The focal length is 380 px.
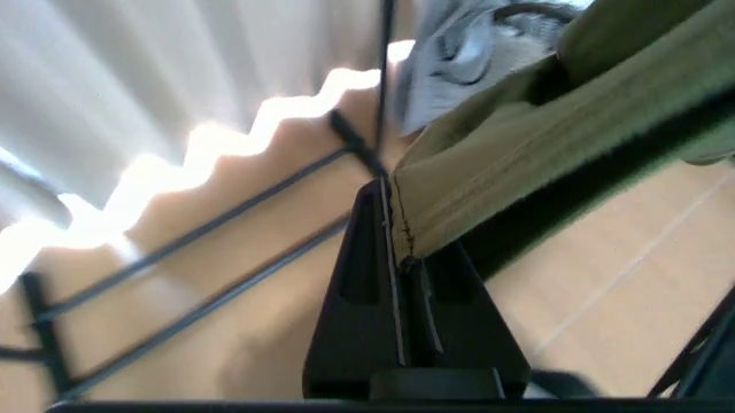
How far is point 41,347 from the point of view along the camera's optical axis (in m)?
0.720

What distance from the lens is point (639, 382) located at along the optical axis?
70.6 cm

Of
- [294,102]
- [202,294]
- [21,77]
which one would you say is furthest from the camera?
[294,102]

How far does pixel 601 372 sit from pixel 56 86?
3.719ft

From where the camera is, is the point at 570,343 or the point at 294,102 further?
the point at 294,102

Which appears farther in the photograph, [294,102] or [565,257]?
[294,102]

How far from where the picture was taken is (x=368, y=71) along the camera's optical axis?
110.3 centimetres

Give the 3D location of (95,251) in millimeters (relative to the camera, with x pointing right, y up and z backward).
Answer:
(-595, -105, -830)

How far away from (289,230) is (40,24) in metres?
0.560

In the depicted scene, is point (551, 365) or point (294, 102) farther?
point (294, 102)

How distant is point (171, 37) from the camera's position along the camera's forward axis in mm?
710

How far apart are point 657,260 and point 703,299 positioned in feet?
0.377

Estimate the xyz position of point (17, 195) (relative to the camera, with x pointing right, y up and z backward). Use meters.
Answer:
(-0.688, 0.019, -0.743)

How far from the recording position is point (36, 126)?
66.9 cm

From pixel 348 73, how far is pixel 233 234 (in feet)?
1.836

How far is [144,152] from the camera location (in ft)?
2.838

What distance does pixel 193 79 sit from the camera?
2.642ft

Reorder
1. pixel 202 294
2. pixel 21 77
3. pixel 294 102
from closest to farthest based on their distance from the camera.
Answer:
pixel 21 77, pixel 202 294, pixel 294 102

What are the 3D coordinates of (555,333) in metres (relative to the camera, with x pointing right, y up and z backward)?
(0.392, -0.259, -0.743)

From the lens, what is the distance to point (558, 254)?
32.26 inches

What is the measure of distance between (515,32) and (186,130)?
2.406ft

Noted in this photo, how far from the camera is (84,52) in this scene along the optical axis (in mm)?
636

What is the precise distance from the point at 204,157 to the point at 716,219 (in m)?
1.282
